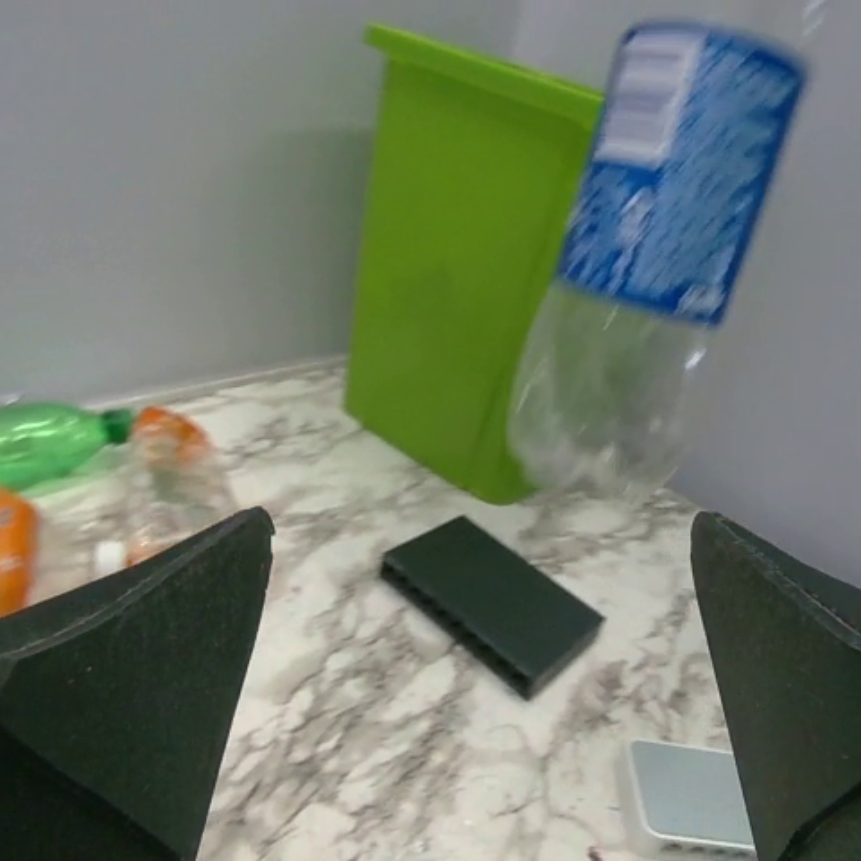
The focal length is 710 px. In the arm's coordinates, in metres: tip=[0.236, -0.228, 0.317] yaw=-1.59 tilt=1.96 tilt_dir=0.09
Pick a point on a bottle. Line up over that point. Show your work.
Bottle: pixel (704, 97)
Going straight down, the gripper lands: below the image
Gap right in the image ≈ 0.035 m
Gap up in the image ≈ 0.087 m
Image right, in the arm's axes = (cos(yaw), sin(yaw)) = (cos(-1.59), sin(-1.59)) = (-0.019, -1.000)
Image up, in the arm's axes = (-sin(yaw), cos(yaw)) = (1.000, -0.019)
Move = gap right × image right + gap up × image up = 0.035 × (-0.019, -1.000) + 0.087 × (1.000, -0.019) = (0.086, -0.037) m
Target = tip + move = (0.236, -0.228) + (0.086, -0.037) = (0.322, -0.265) m
Distance to move = √(0.086² + (-0.037)²) = 0.094 m
Lined up before moving (within 0.02 m)? 0.094 ≥ 0.02, so no
